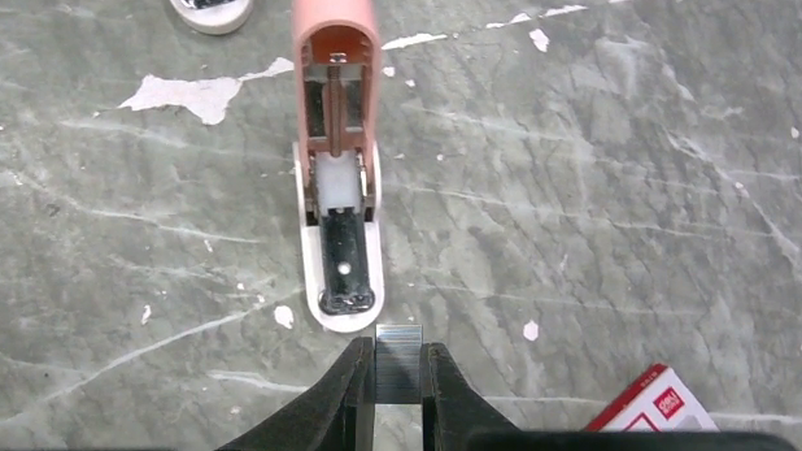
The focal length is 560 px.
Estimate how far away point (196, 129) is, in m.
0.193
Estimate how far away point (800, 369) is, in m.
0.250
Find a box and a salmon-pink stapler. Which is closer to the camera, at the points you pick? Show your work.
Box: pixel (654, 406), depth ≈ 22.2 cm
Salmon-pink stapler: pixel (338, 46), depth ≈ 13.9 cm
Compare the depths: 13.9 < 22.2
Closer to the camera: salmon-pink stapler
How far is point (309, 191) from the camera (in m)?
0.188
